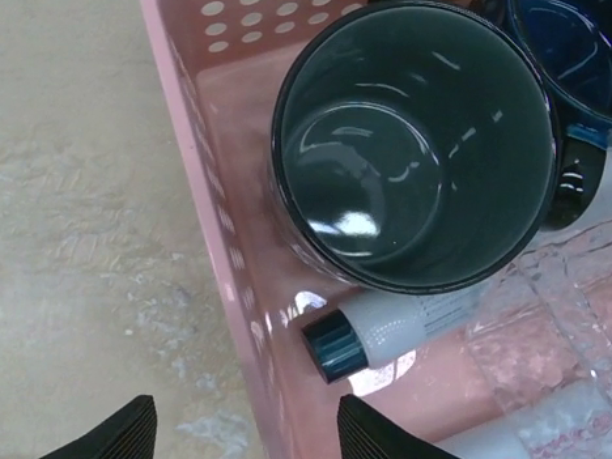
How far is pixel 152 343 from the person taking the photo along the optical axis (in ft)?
0.83

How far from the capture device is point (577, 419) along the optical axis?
24.5cm

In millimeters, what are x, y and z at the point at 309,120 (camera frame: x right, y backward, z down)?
(1, -249, -46)

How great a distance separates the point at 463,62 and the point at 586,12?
10.1 centimetres

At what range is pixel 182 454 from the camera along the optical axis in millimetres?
250

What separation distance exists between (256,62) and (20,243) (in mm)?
137

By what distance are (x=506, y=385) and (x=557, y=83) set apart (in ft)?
0.47

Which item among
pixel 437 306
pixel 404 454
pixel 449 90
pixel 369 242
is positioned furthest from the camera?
pixel 369 242

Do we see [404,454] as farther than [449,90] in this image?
No

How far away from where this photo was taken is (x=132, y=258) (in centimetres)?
25.4

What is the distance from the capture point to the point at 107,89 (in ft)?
0.85

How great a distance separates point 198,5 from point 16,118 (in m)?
0.11

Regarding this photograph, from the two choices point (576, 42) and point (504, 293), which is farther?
point (576, 42)

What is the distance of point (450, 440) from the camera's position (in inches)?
9.77

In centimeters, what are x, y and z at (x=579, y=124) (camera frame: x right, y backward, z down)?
(8.8, -19.4, -3.4)

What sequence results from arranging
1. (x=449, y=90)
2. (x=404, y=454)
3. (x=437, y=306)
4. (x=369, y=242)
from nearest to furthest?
(x=404, y=454) < (x=449, y=90) < (x=437, y=306) < (x=369, y=242)

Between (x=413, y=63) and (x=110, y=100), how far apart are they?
0.450 ft

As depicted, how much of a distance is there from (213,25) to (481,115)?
106mm

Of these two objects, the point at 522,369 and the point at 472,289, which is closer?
the point at 472,289

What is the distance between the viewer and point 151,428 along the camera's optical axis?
0.12 m

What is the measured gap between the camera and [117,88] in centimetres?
25.9

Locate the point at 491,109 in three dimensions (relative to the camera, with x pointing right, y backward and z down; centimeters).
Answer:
(6.1, -19.8, -4.0)

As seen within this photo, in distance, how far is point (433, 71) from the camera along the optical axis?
207 millimetres
